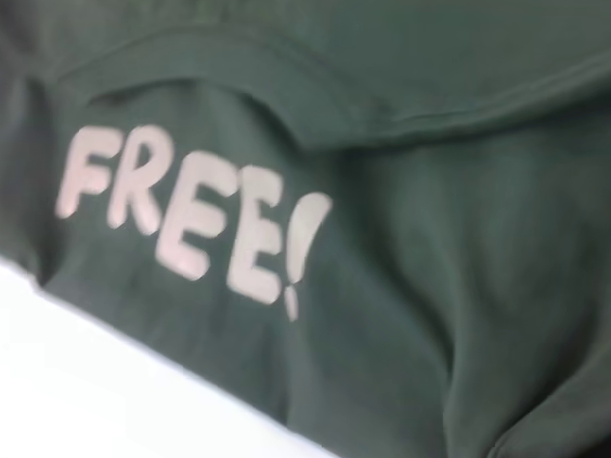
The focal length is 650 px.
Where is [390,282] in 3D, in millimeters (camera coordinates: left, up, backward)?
(-32, -20, -249)

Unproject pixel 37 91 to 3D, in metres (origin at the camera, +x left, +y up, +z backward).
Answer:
(0.148, 0.076, -0.371)

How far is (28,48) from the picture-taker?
383mm

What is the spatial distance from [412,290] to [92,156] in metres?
0.188

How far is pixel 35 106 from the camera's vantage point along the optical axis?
0.370 meters

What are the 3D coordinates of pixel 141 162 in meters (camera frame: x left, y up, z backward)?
(0.080, 0.032, -0.323)

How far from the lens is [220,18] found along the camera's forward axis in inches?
12.30

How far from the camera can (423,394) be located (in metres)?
0.238

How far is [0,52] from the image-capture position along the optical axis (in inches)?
15.33

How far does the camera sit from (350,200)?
10.28 inches

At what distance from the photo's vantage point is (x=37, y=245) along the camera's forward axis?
0.349 m

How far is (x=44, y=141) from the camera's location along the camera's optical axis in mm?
362

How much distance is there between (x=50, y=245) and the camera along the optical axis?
0.347 metres
